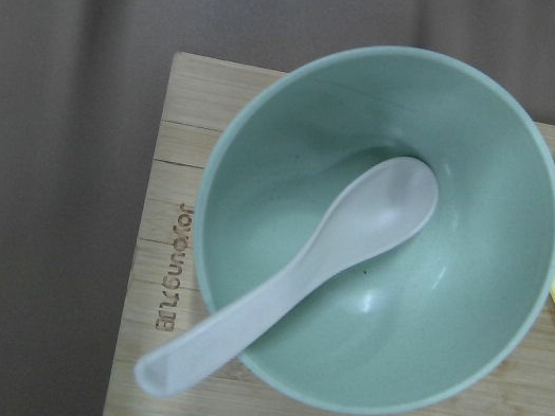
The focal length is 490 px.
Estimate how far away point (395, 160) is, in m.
0.217
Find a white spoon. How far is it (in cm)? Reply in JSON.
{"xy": [317, 267], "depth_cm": 19.3}
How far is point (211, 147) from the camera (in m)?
0.274
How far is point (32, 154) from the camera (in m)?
0.283
